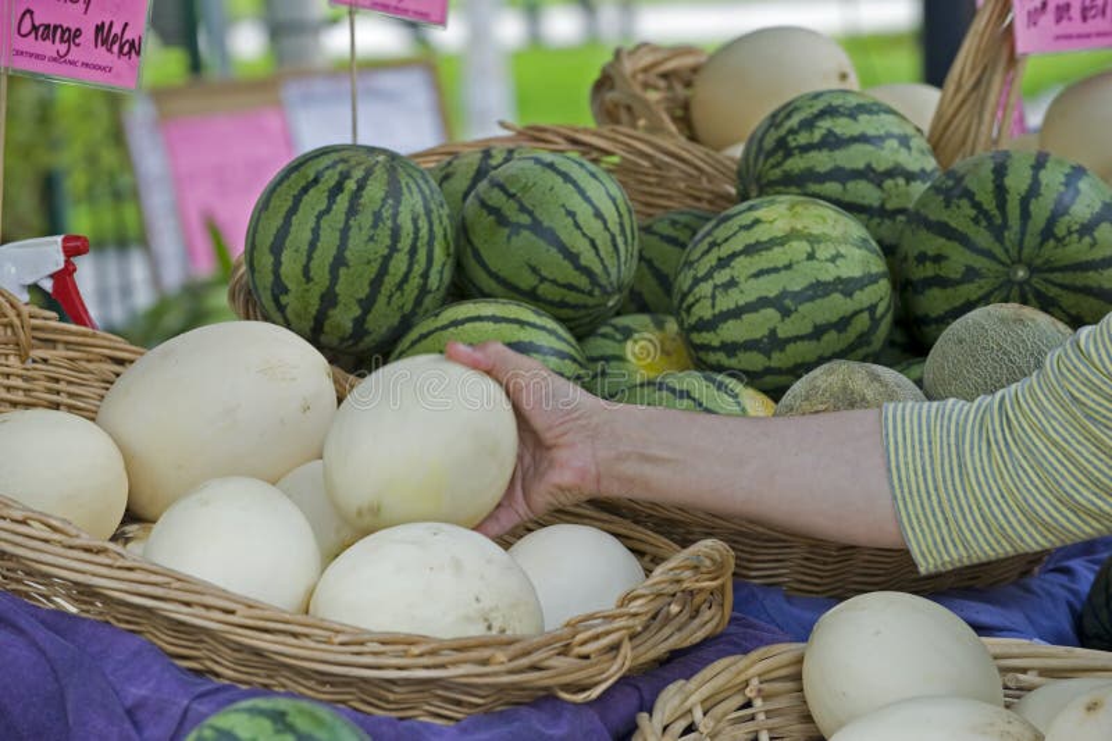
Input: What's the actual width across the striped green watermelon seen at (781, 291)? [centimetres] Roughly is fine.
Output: ~20 centimetres
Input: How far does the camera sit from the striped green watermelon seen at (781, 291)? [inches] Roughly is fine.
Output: ~71 inches
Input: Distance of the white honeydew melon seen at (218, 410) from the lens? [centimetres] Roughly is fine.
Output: ~156 centimetres
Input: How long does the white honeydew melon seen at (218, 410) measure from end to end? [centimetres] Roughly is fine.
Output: ~18 centimetres
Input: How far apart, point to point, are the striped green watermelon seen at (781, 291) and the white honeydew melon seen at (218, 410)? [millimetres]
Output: ~542 millimetres
